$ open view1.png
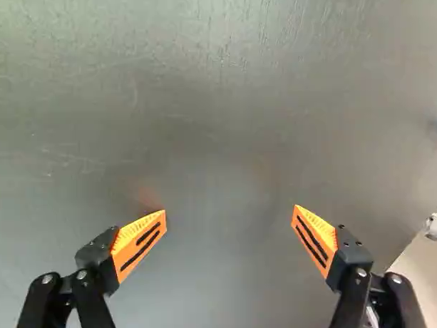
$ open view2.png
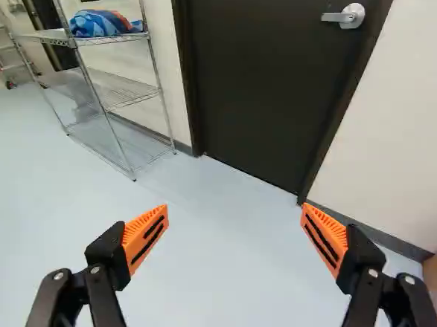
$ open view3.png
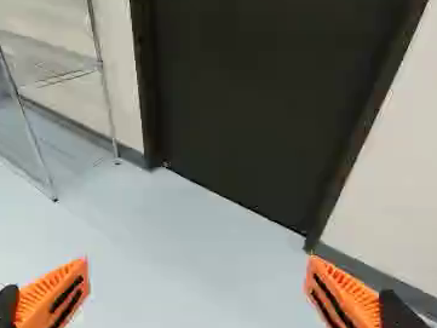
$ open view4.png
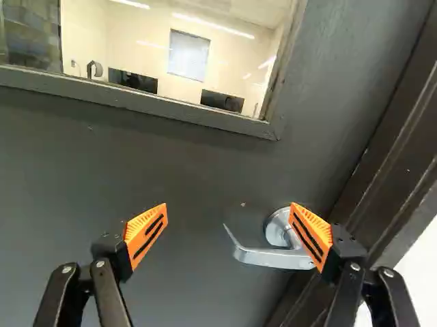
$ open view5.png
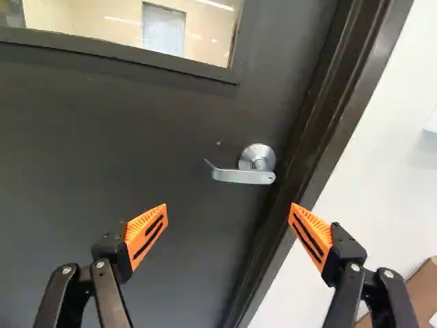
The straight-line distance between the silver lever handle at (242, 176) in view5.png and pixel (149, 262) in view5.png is 35.4 cm.
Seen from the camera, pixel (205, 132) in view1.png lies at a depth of 15.2 cm.
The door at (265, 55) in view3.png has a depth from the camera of 102.6 cm.
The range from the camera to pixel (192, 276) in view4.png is 30.1 cm.
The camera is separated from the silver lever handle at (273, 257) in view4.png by 21.1 cm.
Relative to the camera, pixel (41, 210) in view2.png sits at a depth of 117.4 cm.
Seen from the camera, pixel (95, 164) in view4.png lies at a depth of 21.5 cm.
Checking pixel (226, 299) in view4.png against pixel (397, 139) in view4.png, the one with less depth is pixel (397, 139) in view4.png.
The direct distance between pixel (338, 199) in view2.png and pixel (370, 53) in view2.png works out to 68.3 cm.
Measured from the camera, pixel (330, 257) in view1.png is 11.2 cm away.
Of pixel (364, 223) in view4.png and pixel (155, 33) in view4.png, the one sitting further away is pixel (364, 223) in view4.png.
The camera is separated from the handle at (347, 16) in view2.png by 57.7 cm.
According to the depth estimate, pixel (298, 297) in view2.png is 73.6 cm from the camera.
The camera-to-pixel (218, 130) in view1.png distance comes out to 15.4 cm.
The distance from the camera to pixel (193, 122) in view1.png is 14.8 cm.
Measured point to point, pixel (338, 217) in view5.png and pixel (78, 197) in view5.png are 54.8 cm apart.
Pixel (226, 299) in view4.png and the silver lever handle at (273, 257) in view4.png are 20.4 cm apart.
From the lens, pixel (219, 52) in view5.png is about 26.1 cm away.
